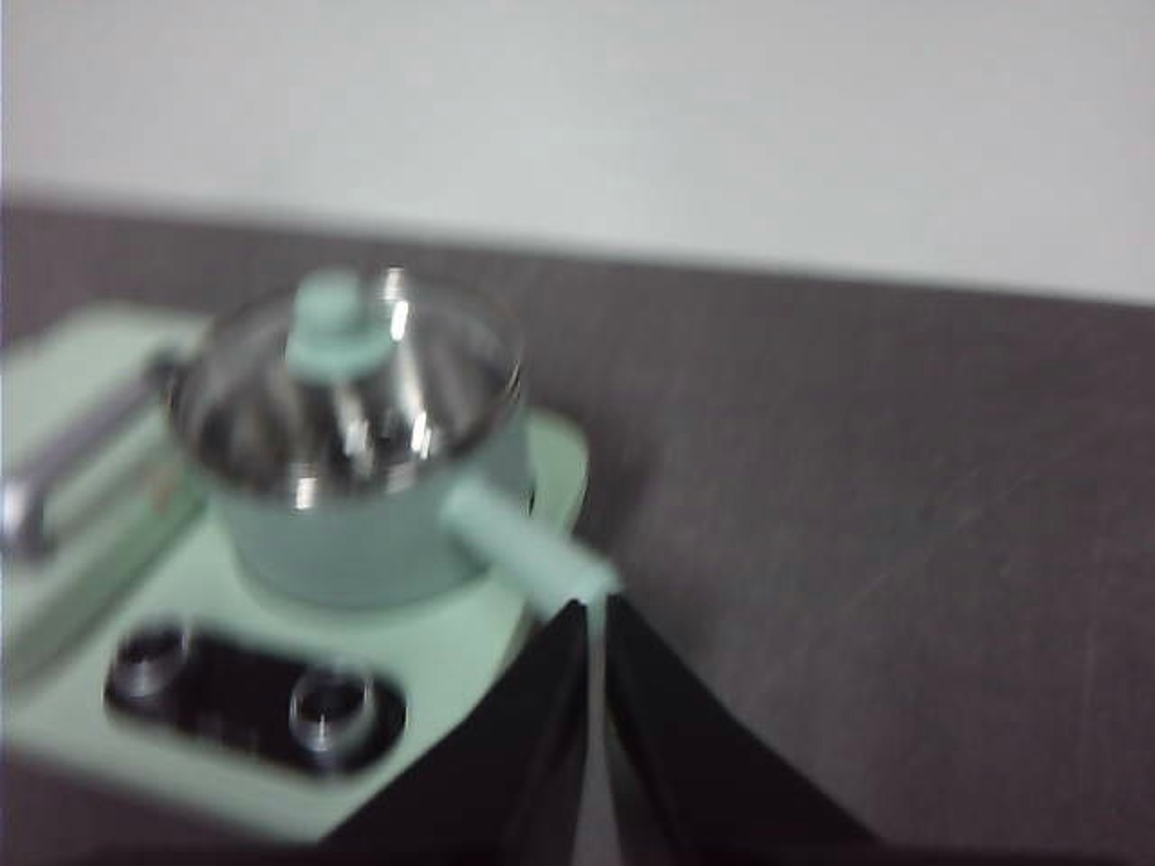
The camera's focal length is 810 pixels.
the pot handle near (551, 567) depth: 316 mm
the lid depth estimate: 349 mm
